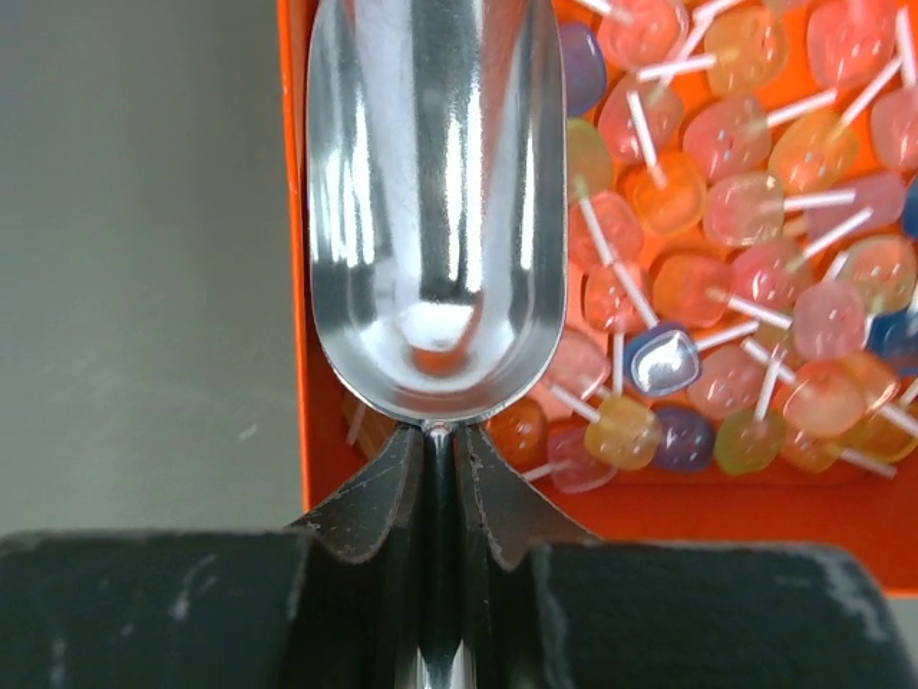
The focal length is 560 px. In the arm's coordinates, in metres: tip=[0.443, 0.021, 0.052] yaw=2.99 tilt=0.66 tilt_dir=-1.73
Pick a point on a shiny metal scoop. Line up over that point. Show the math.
Shiny metal scoop: pixel (438, 247)
Going straight down, the gripper lands at: (445, 389)
Offset right in the image ≈ -0.001 m
Offset up in the image ≈ 0.047 m
Image right, in the arm's axes = (cos(yaw), sin(yaw)) = (cos(2.99), sin(2.99)) = (-0.989, 0.151)
Image up, in the arm's axes = (-sin(yaw), cos(yaw)) = (-0.151, -0.989)
Move = offset right × image right + offset up × image up = -0.001 × (-0.989, 0.151) + 0.047 × (-0.151, -0.989) = (-0.006, -0.047) m
Goal = tip + move = (0.443, 0.021) + (-0.006, -0.047) = (0.437, -0.026) m
Distance to move = √((-0.006)² + (-0.047)²) = 0.047 m
Lined up to begin with (within 0.02 m)? 0.047 ≥ 0.02, so no
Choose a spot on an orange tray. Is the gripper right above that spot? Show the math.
Orange tray: pixel (846, 508)
Going straight down, the gripper lands at: (445, 389)
Offset right in the image ≈ 0.132 m
Offset up in the image ≈ -0.036 m
Image right, in the arm's axes = (cos(yaw), sin(yaw)) = (cos(2.99), sin(2.99)) = (-0.989, 0.151)
Image up, in the arm's axes = (-sin(yaw), cos(yaw)) = (-0.151, -0.989)
Move = offset right × image right + offset up × image up = 0.132 × (-0.989, 0.151) + (-0.036) × (-0.151, -0.989) = (-0.125, 0.056) m
Goal = tip + move = (0.443, 0.021) + (-0.125, 0.056) = (0.318, 0.077) m
Distance to move = √((-0.125)² + 0.056²) = 0.137 m
Lined up (within 0.02 m)? 0.137 ≥ 0.02, so no
